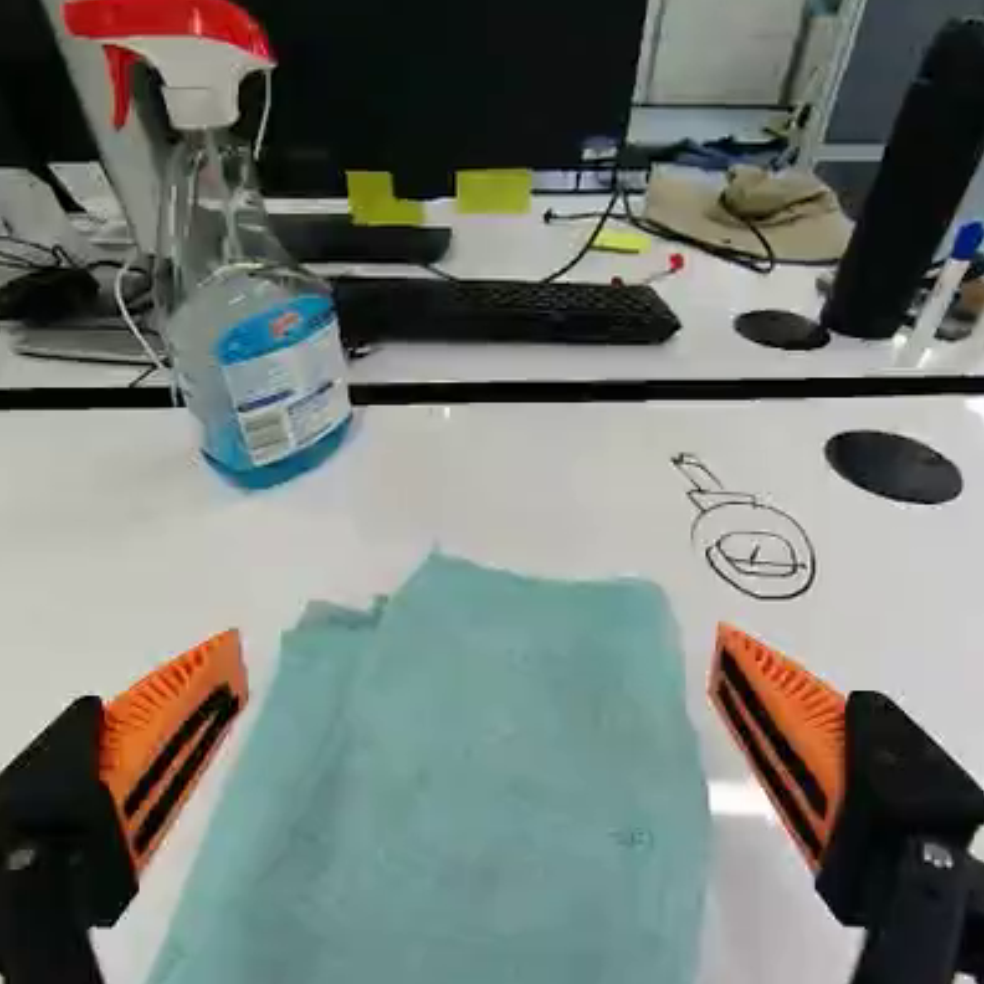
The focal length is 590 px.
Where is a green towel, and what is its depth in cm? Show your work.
Location: (451, 875)
Edge pixels: (212, 822), (706, 822)
Apparent size = 706 - 212 = 494 px
Physical size: about 20.2 cm
Depth = focal length * physical size / apparent size = 590 * 20.2 / 494 = 24.1 cm
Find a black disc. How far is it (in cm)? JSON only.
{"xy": [885, 465], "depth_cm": 43.4}
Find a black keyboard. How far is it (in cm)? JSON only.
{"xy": [378, 306], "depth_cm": 56.7}
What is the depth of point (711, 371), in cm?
53.7
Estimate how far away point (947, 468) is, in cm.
43.3
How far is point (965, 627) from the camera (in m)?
0.33
